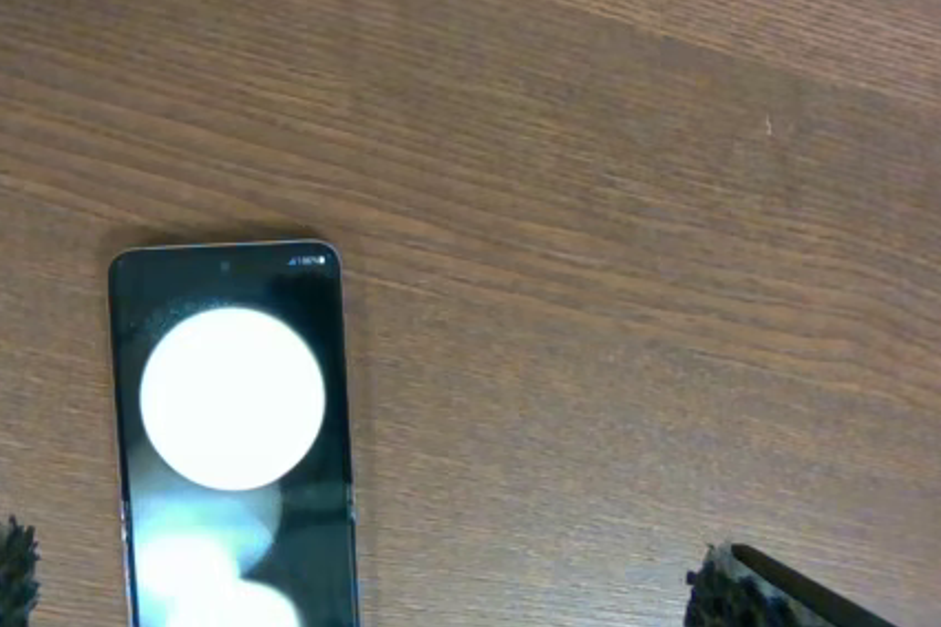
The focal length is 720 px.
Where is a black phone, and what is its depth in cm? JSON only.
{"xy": [228, 310], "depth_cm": 22.4}
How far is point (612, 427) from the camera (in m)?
0.25
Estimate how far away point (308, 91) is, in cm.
23.5
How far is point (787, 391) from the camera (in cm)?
25.4
